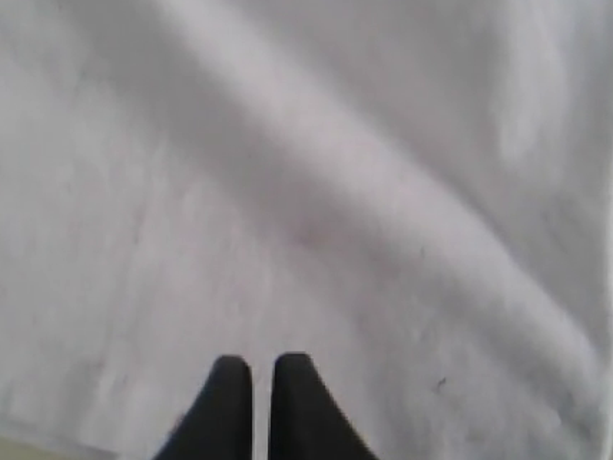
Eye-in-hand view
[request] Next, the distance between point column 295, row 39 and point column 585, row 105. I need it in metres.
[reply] The distance is about 0.074 metres.
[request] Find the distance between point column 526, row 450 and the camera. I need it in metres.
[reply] About 0.180 metres from the camera.
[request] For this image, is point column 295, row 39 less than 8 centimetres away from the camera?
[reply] Nope.
